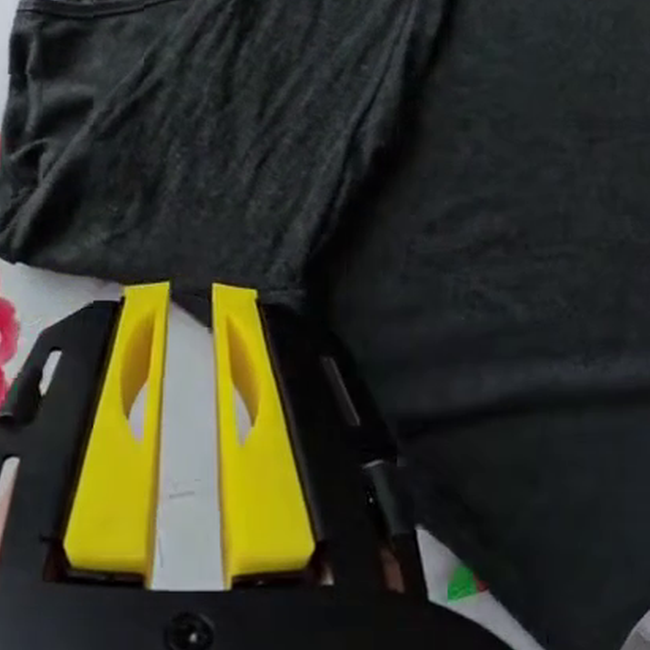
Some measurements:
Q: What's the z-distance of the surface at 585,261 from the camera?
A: Approx. 20.3 cm
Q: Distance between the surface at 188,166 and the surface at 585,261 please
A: Approx. 19.7 cm
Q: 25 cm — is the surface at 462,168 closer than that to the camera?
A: Yep
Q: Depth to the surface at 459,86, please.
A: Approx. 19.6 cm
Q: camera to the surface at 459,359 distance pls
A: Approx. 20.5 cm
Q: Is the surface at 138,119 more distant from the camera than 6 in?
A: Yep
